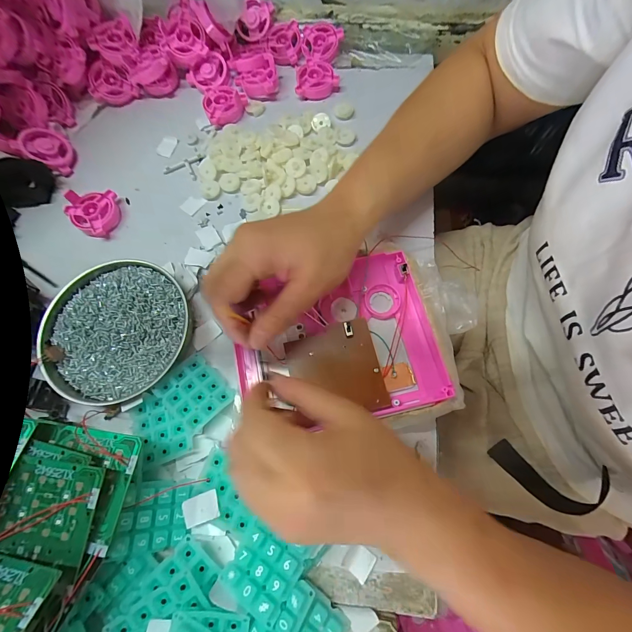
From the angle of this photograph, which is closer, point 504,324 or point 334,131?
point 504,324

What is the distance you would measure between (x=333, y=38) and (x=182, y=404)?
478 mm

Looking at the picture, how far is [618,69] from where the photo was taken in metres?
0.19

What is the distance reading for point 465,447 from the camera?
344mm

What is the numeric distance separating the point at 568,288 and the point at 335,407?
183mm

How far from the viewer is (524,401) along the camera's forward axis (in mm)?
318

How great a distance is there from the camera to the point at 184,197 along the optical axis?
1.177 feet

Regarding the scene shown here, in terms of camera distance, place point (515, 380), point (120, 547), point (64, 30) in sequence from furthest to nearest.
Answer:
point (64, 30)
point (515, 380)
point (120, 547)

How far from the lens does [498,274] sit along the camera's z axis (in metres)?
0.36

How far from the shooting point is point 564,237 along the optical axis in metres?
0.22

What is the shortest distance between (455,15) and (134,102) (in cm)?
43.3

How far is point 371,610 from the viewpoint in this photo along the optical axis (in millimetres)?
232

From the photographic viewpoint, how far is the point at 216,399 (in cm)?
27.9

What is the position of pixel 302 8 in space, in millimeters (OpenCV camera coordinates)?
(-19, -413, 421)

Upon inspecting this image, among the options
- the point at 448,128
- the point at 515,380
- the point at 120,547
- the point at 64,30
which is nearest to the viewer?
the point at 120,547

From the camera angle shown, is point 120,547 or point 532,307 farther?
point 532,307

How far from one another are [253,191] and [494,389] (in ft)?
1.19

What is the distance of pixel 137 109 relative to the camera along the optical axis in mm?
401

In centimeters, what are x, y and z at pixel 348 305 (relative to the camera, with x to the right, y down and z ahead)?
(2.9, -0.9, 28.2)

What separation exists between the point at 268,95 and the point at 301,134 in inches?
3.44

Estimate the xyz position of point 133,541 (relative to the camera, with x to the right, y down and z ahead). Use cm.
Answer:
(-13.7, 16.8, 23.4)

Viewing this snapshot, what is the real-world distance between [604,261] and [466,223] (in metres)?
0.82

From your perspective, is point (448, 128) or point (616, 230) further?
point (448, 128)
